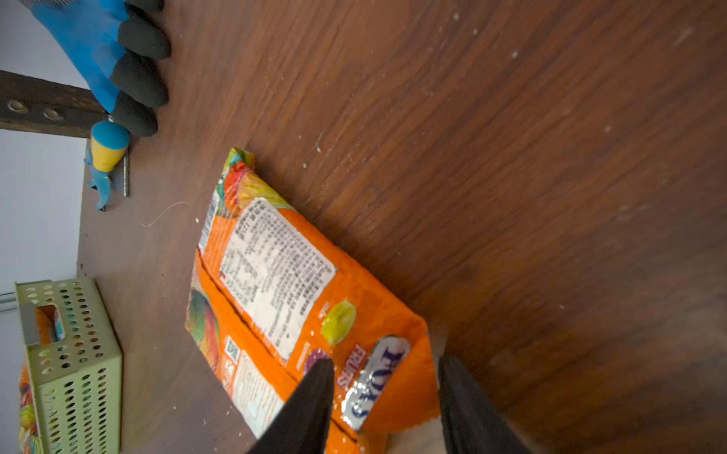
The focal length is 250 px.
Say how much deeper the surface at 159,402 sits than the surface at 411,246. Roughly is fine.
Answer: 8 inches.
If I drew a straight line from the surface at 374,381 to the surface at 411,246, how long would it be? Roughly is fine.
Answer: 2 inches.
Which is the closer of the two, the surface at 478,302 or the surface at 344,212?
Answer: The surface at 478,302.
